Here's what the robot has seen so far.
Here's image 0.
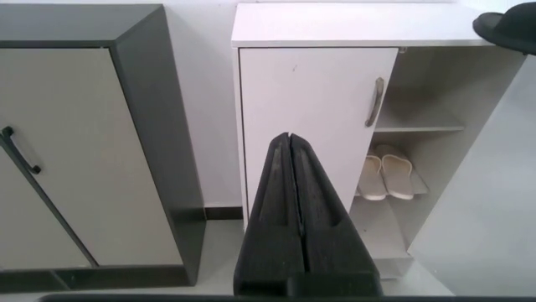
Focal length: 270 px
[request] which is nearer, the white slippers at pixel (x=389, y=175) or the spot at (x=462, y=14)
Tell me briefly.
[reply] The spot at (x=462, y=14).
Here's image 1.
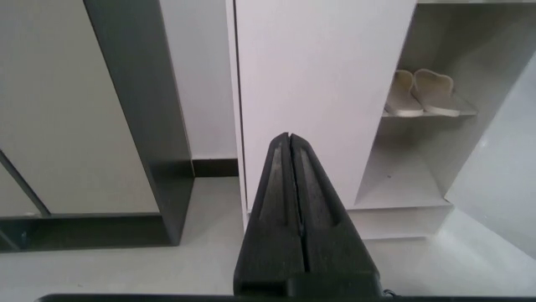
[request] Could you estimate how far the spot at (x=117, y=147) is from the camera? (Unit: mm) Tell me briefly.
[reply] It's about 461 mm away.
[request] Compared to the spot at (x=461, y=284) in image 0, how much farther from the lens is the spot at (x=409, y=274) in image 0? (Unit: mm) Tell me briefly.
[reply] It's 202 mm farther away.
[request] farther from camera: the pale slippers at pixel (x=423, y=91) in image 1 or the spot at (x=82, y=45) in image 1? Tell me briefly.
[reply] The pale slippers at pixel (x=423, y=91) in image 1, it's more distant.
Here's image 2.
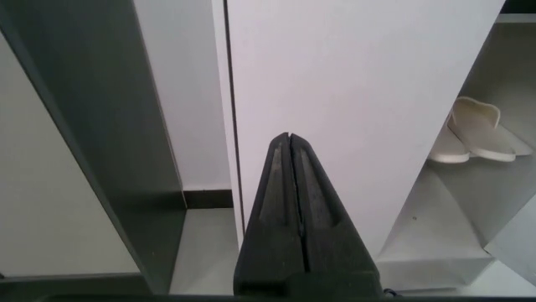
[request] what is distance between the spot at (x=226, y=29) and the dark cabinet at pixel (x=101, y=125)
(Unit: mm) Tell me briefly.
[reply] It comes to 219 mm.
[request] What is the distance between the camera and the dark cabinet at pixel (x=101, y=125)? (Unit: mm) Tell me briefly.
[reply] Its depth is about 338 mm.
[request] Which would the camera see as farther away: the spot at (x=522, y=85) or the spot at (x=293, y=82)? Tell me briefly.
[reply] The spot at (x=522, y=85), by depth.
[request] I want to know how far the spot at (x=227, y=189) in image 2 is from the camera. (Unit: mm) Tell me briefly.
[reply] 716 mm.
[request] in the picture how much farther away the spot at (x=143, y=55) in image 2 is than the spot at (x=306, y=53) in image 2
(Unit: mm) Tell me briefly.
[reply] 228 mm, approximately.
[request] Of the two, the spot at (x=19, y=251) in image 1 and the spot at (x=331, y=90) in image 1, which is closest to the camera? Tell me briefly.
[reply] Looks like the spot at (x=331, y=90) in image 1.
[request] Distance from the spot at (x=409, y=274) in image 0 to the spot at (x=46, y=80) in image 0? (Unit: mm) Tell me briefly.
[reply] Straight line: 1024 mm.
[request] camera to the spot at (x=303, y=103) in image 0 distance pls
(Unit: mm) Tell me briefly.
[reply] 440 mm.
